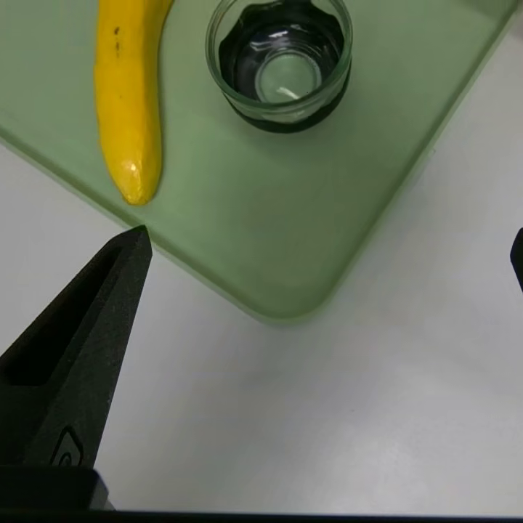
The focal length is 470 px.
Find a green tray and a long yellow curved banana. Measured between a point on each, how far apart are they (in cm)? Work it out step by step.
Green tray: pixel (264, 211), depth ≈ 28.8 cm
Long yellow curved banana: pixel (137, 117), depth ≈ 26.7 cm
Difference in the image plane ≈ 8.8 cm
Depth difference = 28.8 - 26.7 = 2.1 cm
Straight-line distance = √(difference in the image plane² + depth difference²) = √(8.8² + 2.1²) = 9.0 cm
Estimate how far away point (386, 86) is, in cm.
28.7
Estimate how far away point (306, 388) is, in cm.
27.7
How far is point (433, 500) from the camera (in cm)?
26.5
